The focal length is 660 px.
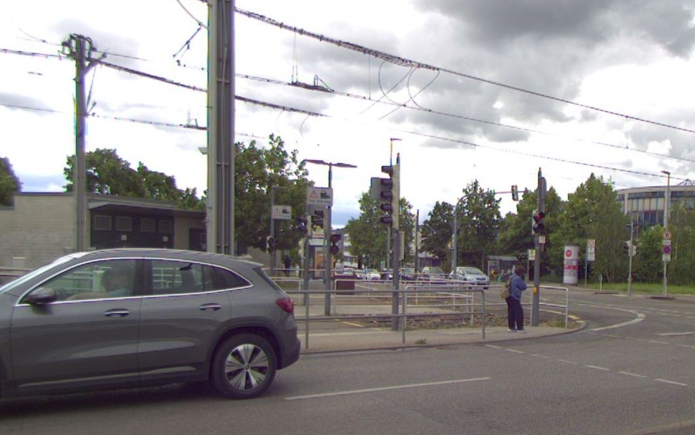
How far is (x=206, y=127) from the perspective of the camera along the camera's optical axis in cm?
1163

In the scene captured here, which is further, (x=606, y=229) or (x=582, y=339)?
(x=606, y=229)

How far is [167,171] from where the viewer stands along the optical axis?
63.7 meters

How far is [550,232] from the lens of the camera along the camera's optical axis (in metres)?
74.0

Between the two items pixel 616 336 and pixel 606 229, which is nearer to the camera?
pixel 616 336

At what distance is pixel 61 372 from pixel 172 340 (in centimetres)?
104

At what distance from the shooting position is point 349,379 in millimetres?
8233

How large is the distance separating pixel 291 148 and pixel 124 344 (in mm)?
28117

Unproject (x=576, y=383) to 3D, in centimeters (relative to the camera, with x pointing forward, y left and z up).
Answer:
(786, -287, -200)

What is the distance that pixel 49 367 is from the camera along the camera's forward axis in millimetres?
6623

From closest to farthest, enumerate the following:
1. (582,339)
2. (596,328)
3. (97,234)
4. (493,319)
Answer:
(582,339), (596,328), (493,319), (97,234)

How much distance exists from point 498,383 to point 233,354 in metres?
3.23

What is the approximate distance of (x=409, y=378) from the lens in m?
8.22

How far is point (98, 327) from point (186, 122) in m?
16.4

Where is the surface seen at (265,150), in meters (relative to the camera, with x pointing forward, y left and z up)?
(33.31, 3.89, 3.13)

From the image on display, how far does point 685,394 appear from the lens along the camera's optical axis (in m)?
7.20

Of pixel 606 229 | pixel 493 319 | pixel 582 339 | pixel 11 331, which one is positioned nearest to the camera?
pixel 11 331

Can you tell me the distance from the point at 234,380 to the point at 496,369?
3.57 m

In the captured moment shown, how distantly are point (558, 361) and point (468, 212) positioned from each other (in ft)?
221

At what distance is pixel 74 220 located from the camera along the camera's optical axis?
77.2 ft

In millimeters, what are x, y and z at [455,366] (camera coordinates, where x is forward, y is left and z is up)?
(9367, -1573, -2085)

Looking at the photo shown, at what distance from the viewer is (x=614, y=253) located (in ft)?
191

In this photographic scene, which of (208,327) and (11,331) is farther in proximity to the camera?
(208,327)
